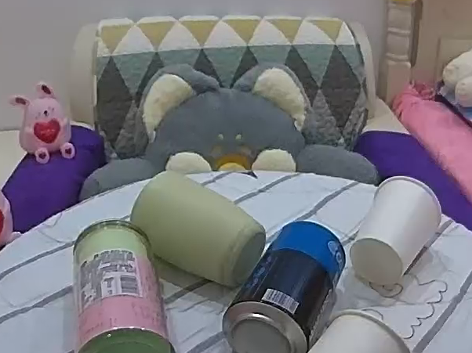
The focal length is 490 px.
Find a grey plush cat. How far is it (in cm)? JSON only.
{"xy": [230, 134], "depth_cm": 96.3}
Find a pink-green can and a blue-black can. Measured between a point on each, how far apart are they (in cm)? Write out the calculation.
Pink-green can: pixel (122, 306), depth ≈ 29.8 cm
Blue-black can: pixel (289, 290), depth ≈ 30.9 cm
Offset in the image plane ≈ 10.8 cm
Depth offset = 30.9 - 29.8 = 1.1 cm
Distance = sqrt(offset in the image plane^2 + depth offset^2) = sqrt(10.8^2 + 1.1^2) = 10.9 cm
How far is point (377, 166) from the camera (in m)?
0.911
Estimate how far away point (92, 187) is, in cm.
92.3
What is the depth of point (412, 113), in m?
1.111
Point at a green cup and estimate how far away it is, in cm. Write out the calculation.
Pixel: (195, 228)
Edges: (175, 268), (218, 193)
Span in the image = sqrt((218 - 175)^2 + (268 - 193)^2) = 86 px
Actual span ≈ 7.2 cm
Distance from the camera = focal length * actual span / span in the image = 490 * 7.2 / 86 = 41.0 cm
